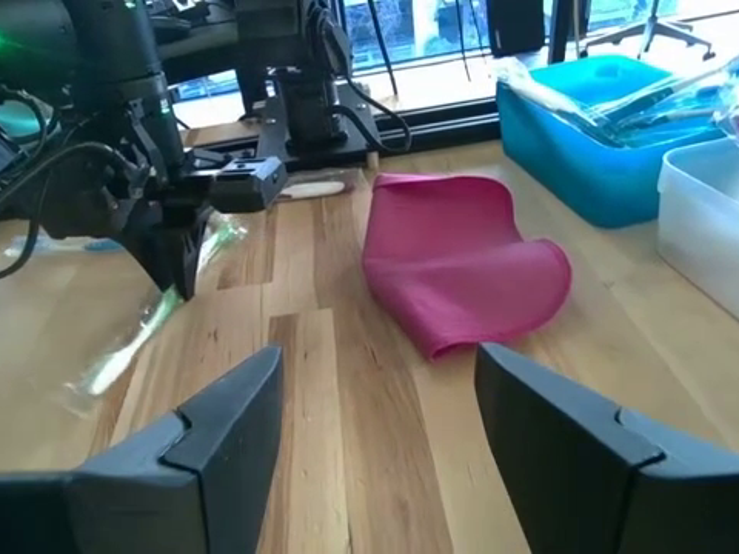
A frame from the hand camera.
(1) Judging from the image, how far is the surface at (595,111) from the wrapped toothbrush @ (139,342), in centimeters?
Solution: Around 39.8 centimeters.
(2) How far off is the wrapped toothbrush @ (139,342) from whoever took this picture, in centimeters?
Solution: Around 33.4 centimeters.
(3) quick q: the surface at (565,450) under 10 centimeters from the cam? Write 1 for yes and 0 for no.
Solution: 1
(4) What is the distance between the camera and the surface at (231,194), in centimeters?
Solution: Around 30.0 centimeters.
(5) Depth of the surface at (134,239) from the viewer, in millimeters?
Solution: Around 331 millimeters.
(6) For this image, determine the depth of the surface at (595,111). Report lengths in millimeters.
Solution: Around 422 millimeters.
